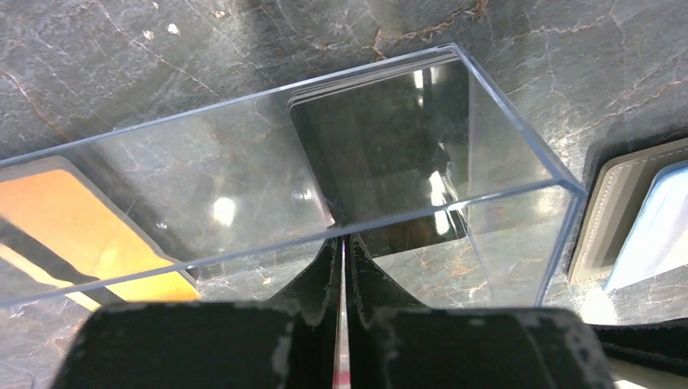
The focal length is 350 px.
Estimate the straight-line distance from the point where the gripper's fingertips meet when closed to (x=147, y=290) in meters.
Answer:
0.111

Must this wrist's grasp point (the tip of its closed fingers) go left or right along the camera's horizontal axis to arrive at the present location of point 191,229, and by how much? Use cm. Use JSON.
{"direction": "left", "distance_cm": 6.6}

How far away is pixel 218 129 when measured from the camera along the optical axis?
119 millimetres

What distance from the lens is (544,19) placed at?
0.102 meters

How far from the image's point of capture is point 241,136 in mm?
122

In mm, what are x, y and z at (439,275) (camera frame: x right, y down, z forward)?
(51, 45, 199)

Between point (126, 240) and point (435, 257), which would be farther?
point (435, 257)

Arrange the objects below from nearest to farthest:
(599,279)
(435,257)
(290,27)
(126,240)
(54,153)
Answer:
(290,27) → (54,153) → (126,240) → (435,257) → (599,279)

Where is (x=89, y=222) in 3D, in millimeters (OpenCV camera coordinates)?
(-105, 11, 140)

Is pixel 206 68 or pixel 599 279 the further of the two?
pixel 599 279

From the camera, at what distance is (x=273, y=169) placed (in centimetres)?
13.2

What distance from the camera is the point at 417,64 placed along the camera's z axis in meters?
0.107

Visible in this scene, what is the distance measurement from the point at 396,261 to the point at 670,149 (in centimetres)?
12.3

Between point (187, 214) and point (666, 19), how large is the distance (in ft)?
0.582

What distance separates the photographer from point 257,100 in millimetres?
113

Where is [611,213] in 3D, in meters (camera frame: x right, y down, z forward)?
(0.123, 0.008, 0.164)

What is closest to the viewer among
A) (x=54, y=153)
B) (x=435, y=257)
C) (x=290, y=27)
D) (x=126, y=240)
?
(x=290, y=27)

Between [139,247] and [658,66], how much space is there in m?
0.208

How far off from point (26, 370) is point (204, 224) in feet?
0.726

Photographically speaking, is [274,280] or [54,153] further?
[274,280]

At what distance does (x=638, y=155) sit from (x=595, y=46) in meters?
0.055

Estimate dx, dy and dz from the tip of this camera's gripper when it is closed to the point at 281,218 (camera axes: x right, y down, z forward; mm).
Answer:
(-27, -9, 1)

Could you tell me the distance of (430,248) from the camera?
17.9cm

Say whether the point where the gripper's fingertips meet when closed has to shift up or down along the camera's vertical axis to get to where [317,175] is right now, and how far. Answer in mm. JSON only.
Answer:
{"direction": "up", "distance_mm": 26}

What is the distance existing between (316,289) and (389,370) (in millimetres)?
57

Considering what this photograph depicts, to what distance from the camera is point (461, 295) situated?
219 millimetres

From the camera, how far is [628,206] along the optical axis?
160 mm
